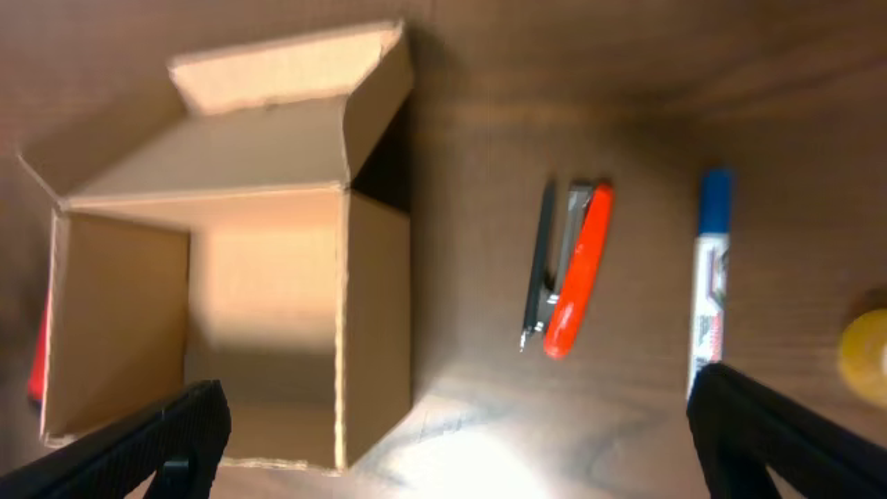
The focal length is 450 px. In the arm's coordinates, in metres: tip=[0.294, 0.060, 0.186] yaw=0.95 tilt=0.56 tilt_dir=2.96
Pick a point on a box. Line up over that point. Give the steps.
Box: at (229, 275)
Spot straight below the gripper: (519, 325)
Gap right in the image ≈ -0.219 m
Gap up in the image ≈ 0.031 m
Image right, in the arm's axes = (cos(yaw), sin(yaw)) = (cos(0.95), sin(0.95)) = (0.582, 0.813)
Image up, in the arm's axes = (-sin(yaw), cos(yaw)) = (-0.813, 0.582)
Move = gap right × image right + gap up × image up = -0.219 × (0.582, 0.813) + 0.031 × (-0.813, 0.582) = (-0.153, -0.160) m
New position = tip + move = (0.294, 0.060) + (-0.153, -0.160) = (0.141, -0.100) m
Length of the move = √((-0.153)² + (-0.160)²) = 0.221 m
Already lined up (within 0.02 m)? 0.221 ≥ 0.02, so no
